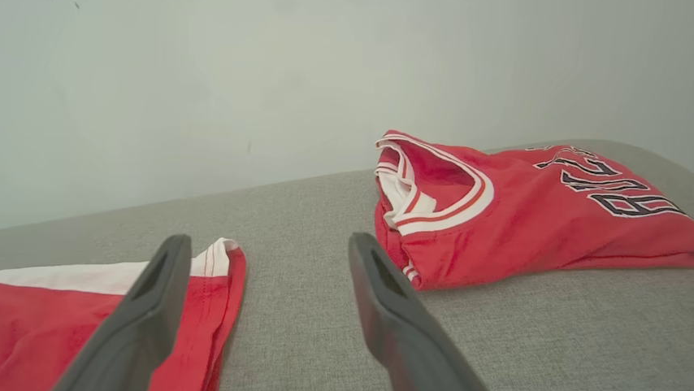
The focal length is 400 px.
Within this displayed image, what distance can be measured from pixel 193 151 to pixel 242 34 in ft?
0.590

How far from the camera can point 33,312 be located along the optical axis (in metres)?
0.224

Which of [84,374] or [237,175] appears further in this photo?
[237,175]

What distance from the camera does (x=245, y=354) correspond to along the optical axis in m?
0.228

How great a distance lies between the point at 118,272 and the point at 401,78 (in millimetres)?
417

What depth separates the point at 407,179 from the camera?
327 millimetres

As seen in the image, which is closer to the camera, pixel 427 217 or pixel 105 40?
pixel 427 217

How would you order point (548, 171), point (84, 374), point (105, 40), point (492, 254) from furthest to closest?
1. point (105, 40)
2. point (548, 171)
3. point (492, 254)
4. point (84, 374)

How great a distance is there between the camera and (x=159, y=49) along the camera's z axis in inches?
19.67

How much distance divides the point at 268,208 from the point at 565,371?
10.16 inches

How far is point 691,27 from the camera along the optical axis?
21.16 inches

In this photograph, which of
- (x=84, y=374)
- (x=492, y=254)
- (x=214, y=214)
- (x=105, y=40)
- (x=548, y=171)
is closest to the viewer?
(x=84, y=374)

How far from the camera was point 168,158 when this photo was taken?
568mm

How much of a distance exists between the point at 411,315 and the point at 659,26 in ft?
2.057

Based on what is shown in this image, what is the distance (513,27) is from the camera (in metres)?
0.526

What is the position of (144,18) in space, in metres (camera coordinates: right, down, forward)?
(-0.258, -0.228, 0.481)

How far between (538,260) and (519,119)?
37.0cm

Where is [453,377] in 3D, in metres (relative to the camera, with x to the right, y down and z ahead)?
(0.017, 0.029, 0.067)

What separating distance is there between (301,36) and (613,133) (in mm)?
441

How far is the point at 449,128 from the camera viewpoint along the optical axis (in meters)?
0.580

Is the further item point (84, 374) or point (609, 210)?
point (609, 210)

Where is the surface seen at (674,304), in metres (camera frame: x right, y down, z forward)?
(0.179, 0.060, 0.244)

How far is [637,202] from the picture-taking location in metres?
0.293
